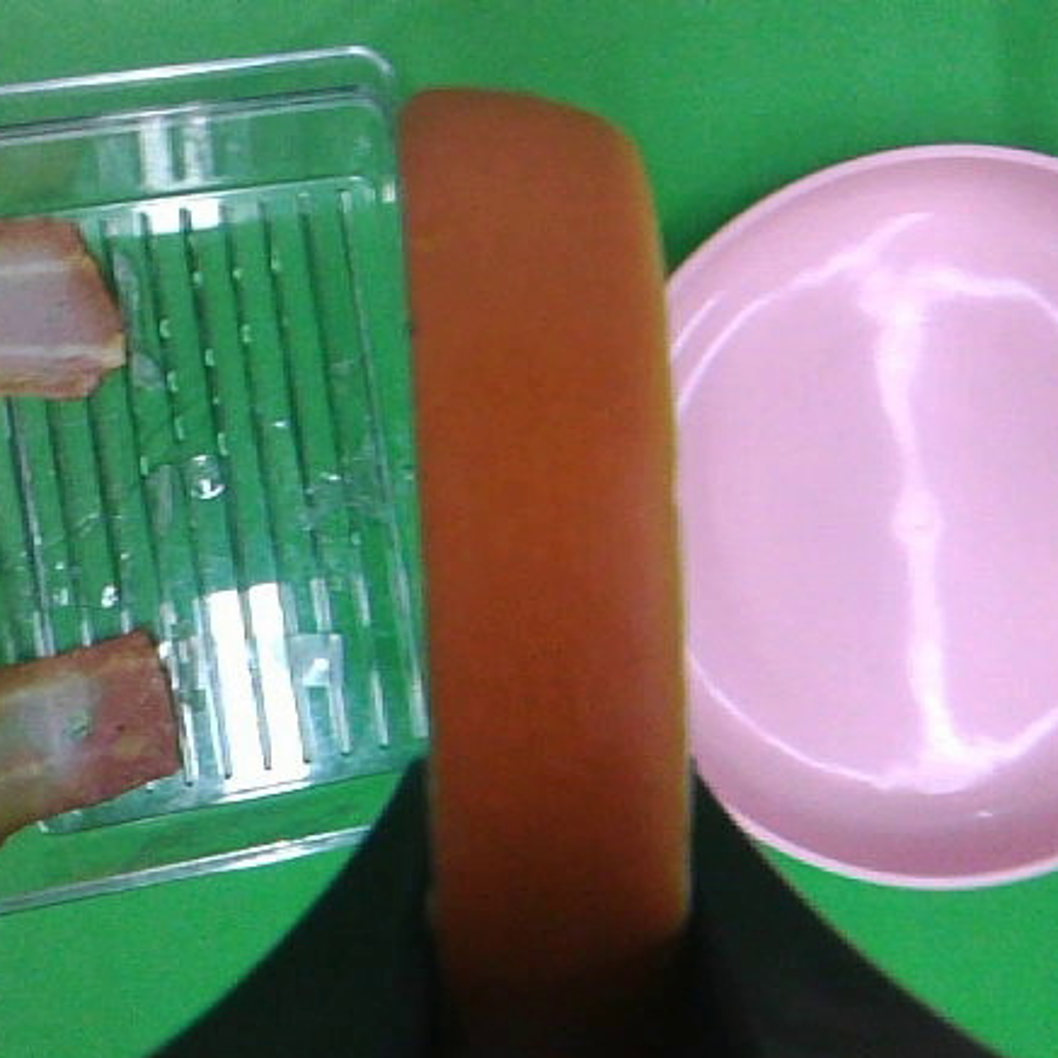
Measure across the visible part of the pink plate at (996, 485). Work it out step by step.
True span ≈ 20.3 cm
Edges: (977, 149), (1013, 877)
Span in the image = sqrt((1013 - 977)^2 + (877 - 149)^2) = 729 px
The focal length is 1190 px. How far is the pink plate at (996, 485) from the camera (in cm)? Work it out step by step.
Depth = focal length * true span / span in the image = 1190 * 20.3 / 729 = 33.1 cm
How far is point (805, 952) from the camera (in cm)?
8.1
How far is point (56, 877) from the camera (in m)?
0.339
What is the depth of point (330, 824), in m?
0.347
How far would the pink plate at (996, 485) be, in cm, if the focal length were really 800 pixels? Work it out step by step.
Depth = focal length * true span / span in the image = 800 * 20.3 / 729 = 22.3 cm
